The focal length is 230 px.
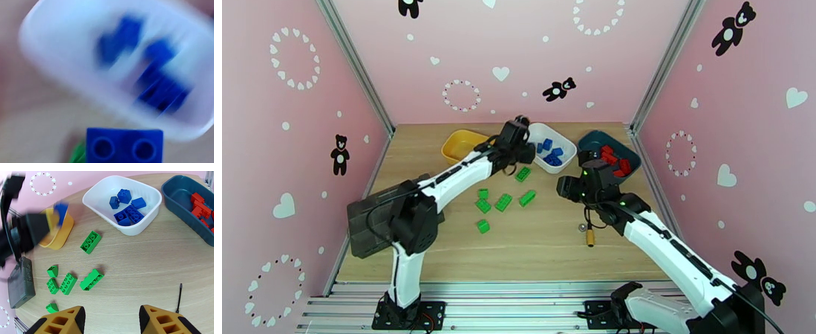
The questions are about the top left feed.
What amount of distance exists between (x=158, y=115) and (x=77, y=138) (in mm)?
98

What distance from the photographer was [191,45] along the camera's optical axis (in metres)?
0.31

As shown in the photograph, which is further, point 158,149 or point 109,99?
point 109,99

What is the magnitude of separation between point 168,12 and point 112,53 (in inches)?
3.92

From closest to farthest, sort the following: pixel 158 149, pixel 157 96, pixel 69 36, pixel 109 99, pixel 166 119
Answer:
1. pixel 158 149
2. pixel 109 99
3. pixel 157 96
4. pixel 166 119
5. pixel 69 36

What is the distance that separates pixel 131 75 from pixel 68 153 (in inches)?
5.05

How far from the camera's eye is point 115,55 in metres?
0.28

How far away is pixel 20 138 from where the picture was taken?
0.808 ft

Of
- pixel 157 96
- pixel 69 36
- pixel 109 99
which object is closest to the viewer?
pixel 109 99

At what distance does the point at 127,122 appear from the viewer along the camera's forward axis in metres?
0.28

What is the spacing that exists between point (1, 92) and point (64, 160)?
114 mm

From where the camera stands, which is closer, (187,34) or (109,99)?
(109,99)

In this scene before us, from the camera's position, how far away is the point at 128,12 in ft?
1.07

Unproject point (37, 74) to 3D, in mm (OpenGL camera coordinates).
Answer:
(-89, 9, -281)

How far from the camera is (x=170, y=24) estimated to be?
12.11 inches

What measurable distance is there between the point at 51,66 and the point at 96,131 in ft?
0.49

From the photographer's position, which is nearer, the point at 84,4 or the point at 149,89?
the point at 149,89

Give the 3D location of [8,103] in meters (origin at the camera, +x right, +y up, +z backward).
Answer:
(-0.122, -0.026, -0.259)

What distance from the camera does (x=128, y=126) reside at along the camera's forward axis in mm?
274

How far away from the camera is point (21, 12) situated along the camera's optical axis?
0.31 meters

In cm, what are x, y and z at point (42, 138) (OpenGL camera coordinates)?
(-7.6, -6.6, -25.1)

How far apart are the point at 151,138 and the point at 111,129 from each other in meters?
0.02

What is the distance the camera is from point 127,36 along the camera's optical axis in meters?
0.28
